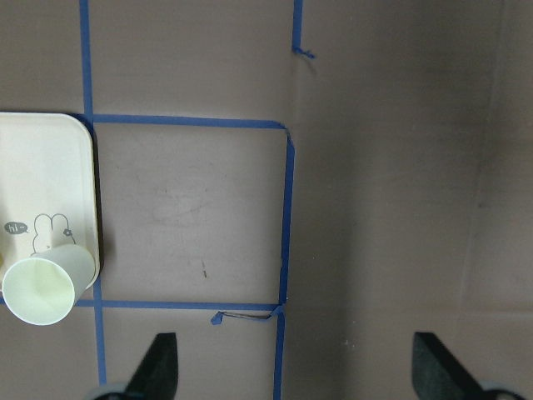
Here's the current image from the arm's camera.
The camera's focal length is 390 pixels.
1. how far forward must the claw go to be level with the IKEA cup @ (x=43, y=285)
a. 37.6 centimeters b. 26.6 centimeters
b
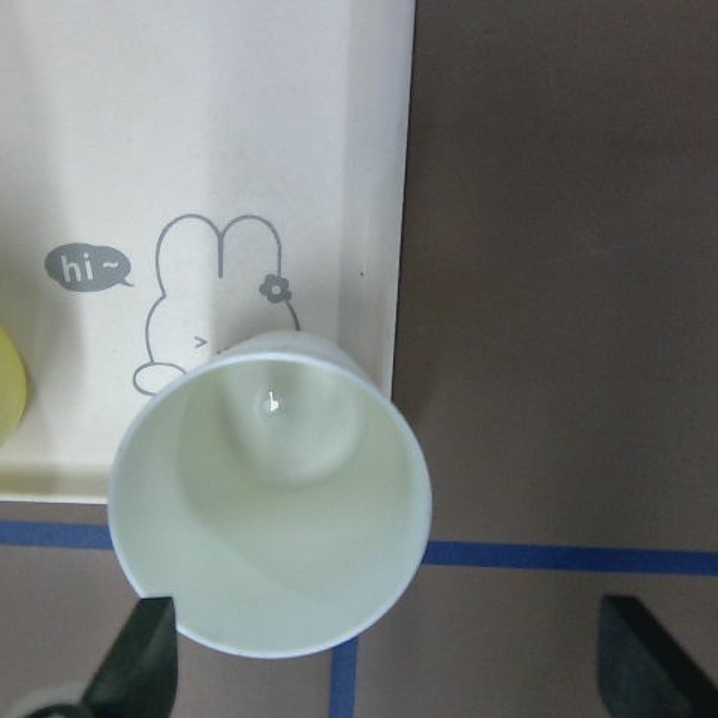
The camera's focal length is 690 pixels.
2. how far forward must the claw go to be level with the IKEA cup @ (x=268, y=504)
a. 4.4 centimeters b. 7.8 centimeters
b
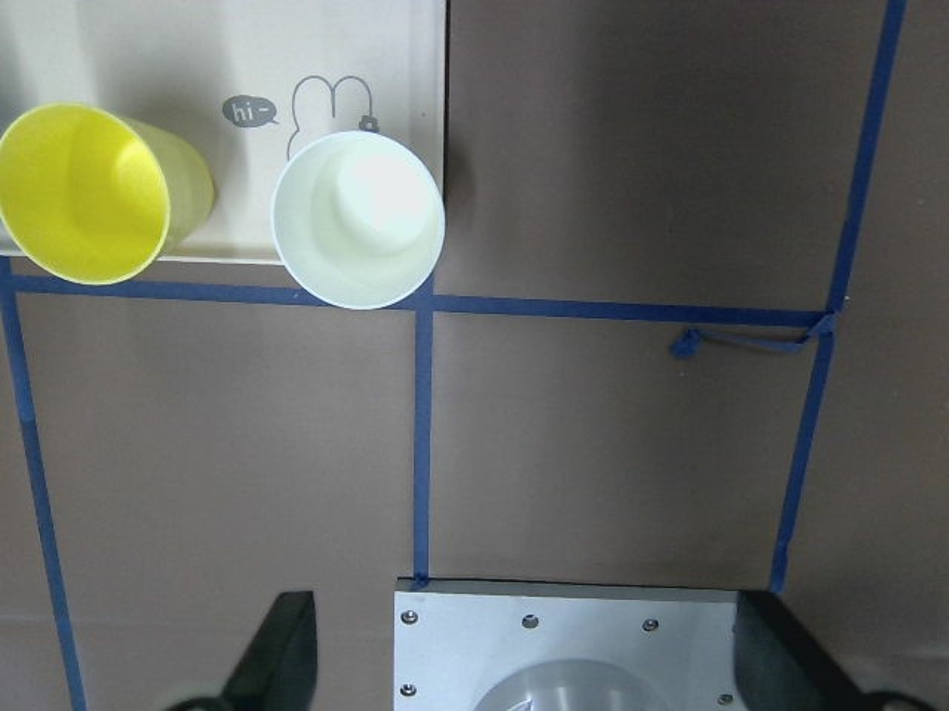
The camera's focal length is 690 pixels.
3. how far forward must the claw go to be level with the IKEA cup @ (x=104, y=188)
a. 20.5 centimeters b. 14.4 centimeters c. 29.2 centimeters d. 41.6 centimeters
a
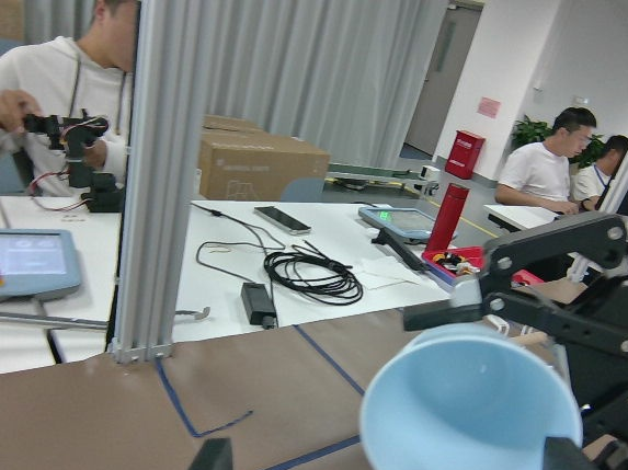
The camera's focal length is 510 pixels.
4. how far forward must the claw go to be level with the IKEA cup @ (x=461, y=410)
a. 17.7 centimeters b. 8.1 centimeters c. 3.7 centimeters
b
